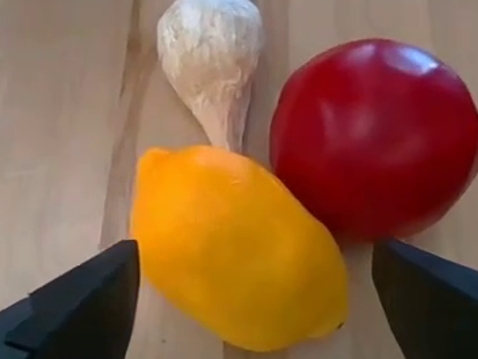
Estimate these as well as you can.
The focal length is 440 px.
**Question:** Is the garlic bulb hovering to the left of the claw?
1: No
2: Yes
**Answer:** 2

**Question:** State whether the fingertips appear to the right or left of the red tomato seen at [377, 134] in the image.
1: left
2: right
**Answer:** 1

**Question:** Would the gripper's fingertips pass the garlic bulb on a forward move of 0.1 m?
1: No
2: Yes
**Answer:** 2

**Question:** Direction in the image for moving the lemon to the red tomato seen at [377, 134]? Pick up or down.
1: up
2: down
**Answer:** 1

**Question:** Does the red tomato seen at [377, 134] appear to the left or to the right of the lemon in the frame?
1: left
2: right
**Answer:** 2

